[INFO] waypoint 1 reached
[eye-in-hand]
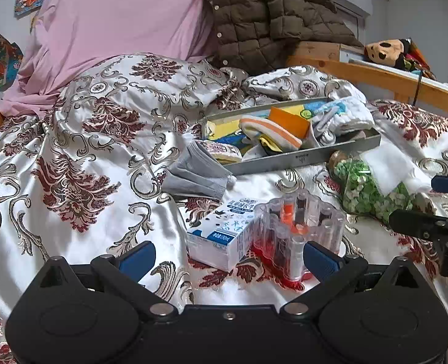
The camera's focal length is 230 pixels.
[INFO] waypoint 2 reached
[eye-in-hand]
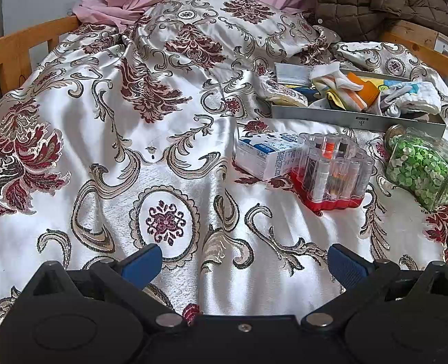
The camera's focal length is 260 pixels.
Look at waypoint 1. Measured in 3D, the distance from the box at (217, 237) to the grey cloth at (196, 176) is 115 mm.
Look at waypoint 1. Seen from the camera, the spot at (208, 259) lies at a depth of 235 mm.
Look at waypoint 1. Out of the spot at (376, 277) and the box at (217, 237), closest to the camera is the spot at (376, 277).
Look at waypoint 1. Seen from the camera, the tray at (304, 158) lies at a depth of 394 mm.
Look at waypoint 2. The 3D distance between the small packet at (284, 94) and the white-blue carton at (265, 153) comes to 222 mm.
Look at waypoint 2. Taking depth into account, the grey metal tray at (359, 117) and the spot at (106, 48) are 514 mm apart.
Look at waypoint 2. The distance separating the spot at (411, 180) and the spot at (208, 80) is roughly 411 mm.
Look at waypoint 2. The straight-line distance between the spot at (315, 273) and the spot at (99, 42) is 664 mm.
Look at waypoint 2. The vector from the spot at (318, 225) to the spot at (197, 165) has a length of 148 mm.
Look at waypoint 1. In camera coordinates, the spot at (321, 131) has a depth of 414 mm.
